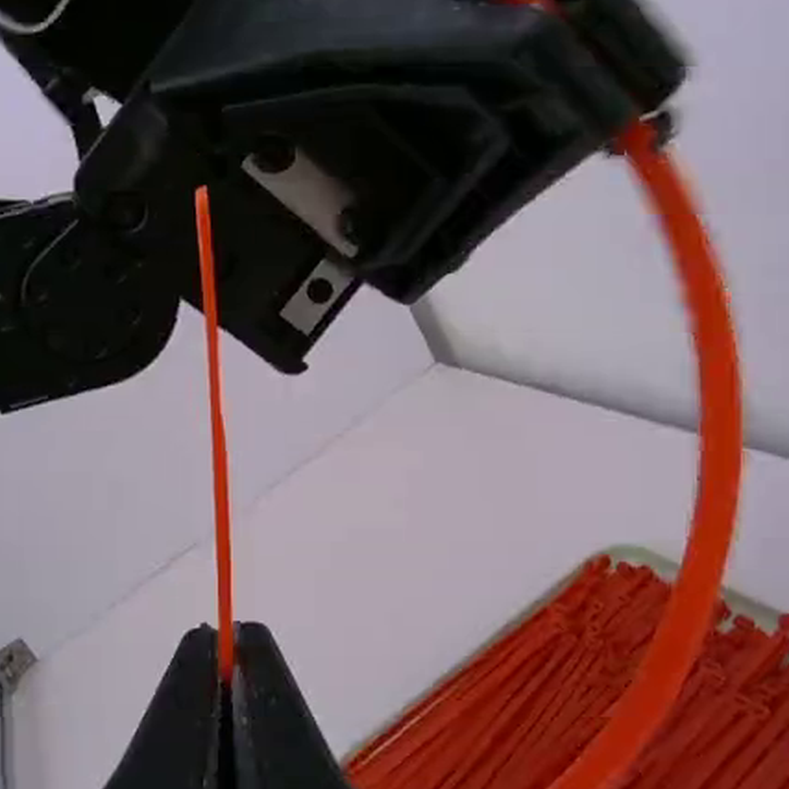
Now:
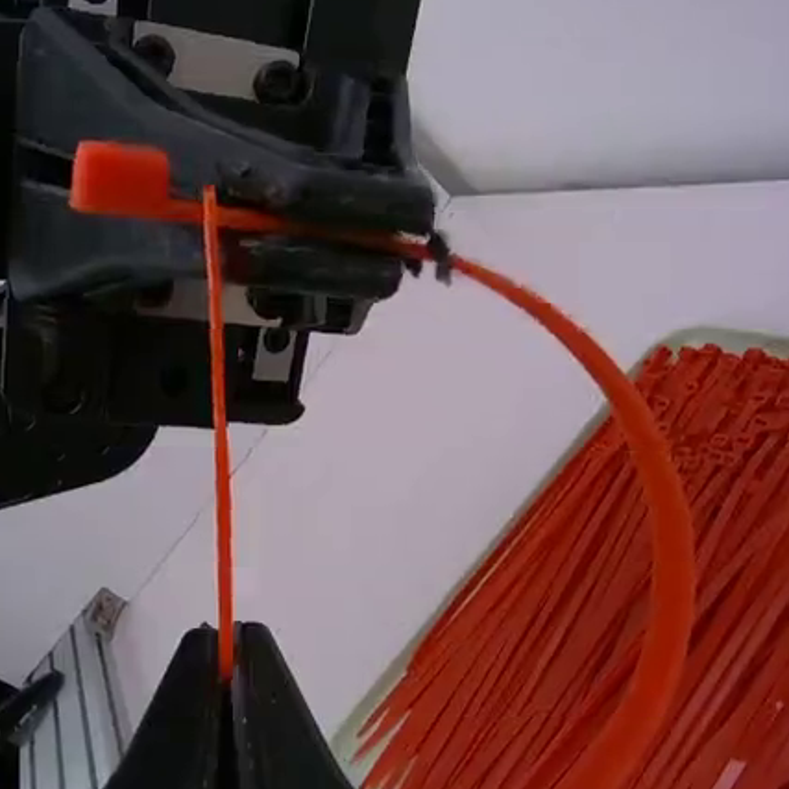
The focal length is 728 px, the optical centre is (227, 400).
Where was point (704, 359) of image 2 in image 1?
[637, 578]
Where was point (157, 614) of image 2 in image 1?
[67, 678]
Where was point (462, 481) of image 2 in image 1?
[402, 628]
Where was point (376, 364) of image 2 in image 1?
[337, 495]
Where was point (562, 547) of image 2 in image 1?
[486, 714]
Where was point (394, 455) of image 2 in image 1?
[340, 586]
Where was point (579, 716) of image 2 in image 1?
out of view
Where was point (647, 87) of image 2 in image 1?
[632, 331]
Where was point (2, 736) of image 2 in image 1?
out of view
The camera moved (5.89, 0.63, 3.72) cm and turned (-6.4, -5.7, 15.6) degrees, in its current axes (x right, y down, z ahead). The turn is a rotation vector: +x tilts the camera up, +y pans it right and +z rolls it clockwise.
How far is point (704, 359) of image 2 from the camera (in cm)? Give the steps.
Same point in image 1: (637, 578)
Lens distortion: small
Corrected for the turn = (637, 578) rotated by (6.4, 5.7, -15.6) degrees = (756, 372)
Shift in x = 756 - 704 = 52 px
Pixels from centre = 756 - 227 = 529 px
Depth = (focal length * move right - pixels from centre * move ahead) / shift = (728 * 5.89 - 529 * 3.72) / 52 = (4287.92 - 1967.88) / 52 = 2320.04 / 52 = 44.6 cm
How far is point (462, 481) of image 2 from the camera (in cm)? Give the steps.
Same point in image 1: (402, 628)
Lens distortion: small
Corrected for the turn = (402, 628) rotated by (6.4, 5.7, -15.6) degrees = (520, 483)
Shift in x = 520 - 462 = 58 px
Pixels from centre = 520 - 227 = 293 px
Depth = (focal length * move right - pixels from centre * move ahead) / shift = (728 * 5.89 - 293 * 3.72) / 58 = (4287.92 - 1089.96) / 58 = 3197.96 / 58 = 55.1 cm
